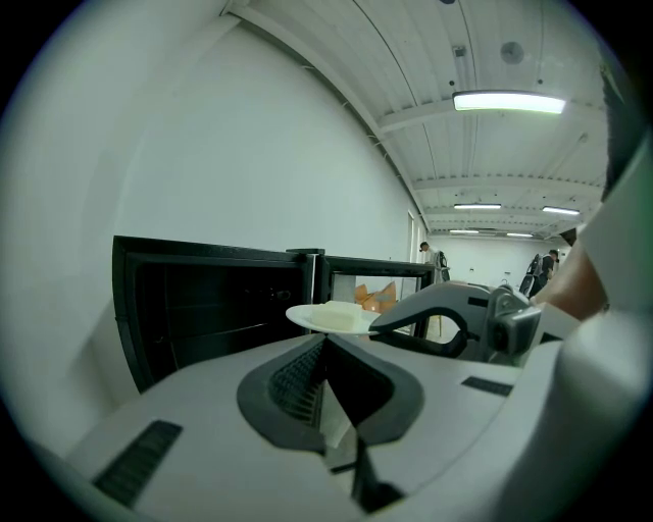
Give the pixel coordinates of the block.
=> (344, 315)
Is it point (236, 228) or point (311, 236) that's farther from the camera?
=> Point (311, 236) is further away.
